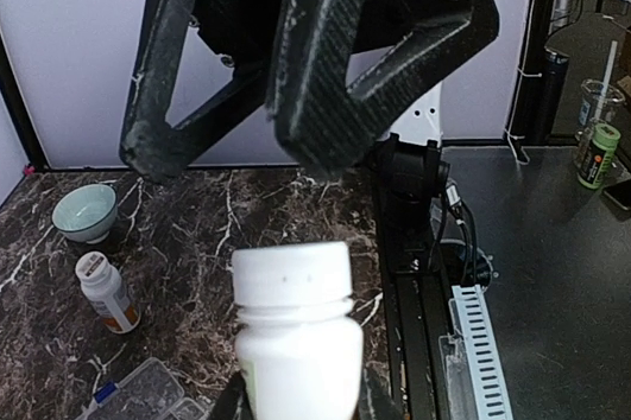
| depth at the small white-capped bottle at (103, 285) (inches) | 15.9 |
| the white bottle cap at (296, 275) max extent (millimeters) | 24 |
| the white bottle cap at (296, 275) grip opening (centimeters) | 1.1 |
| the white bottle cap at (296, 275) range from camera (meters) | 0.076 |
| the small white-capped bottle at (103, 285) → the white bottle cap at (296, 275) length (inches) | 15.9 |
